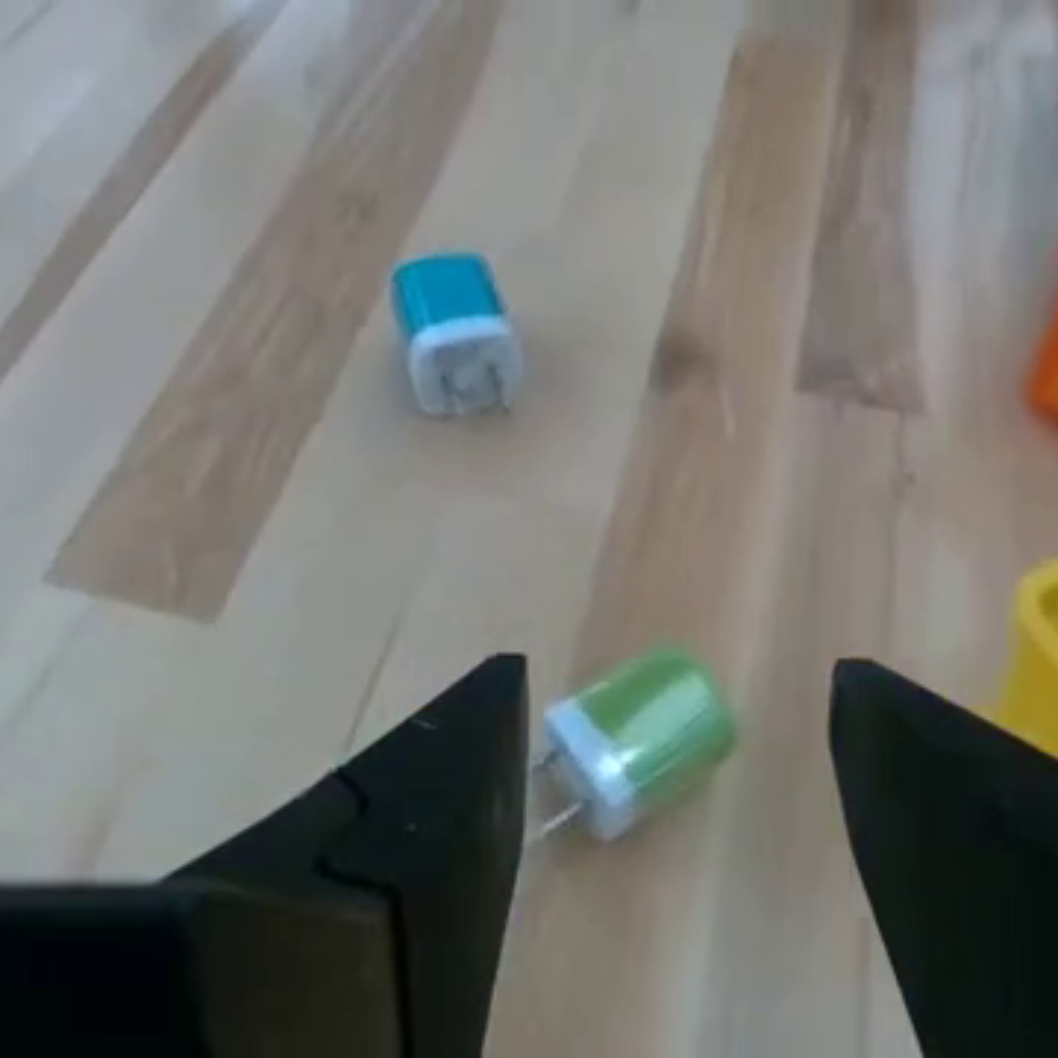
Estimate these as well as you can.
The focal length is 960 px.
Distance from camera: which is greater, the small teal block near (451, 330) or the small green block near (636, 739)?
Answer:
The more distant is the small teal block.
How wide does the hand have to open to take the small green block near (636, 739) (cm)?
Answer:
About 4 cm, judging by the image.
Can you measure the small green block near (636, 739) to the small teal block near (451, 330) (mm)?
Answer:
Best guess: 120 mm.
